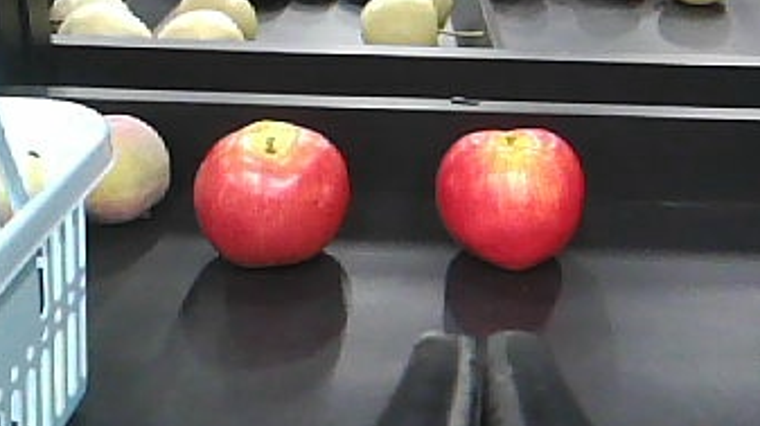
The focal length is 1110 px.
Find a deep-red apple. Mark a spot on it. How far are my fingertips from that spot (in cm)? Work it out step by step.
Where the fingertips would meet: pixel (480, 421), depth ~ 12.0 cm
Deep-red apple: pixel (510, 183), depth ~ 70.4 cm
Ahead = object depth - fingertip depth = 70.4 - 12.0 = 58.4 cm
Right of the fingertips ~ 2.0 cm
Down from the fingertips ~ -0.4 cm
Straight-line distance = sqrt(ahead**2 + right**2 + down**2) = sqrt(58.4**2 + 2.0**2 + (-0.4)**2) = 58.4 cm
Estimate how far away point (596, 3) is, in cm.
133.9
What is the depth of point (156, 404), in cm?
58.9
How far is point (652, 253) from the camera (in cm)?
76.6
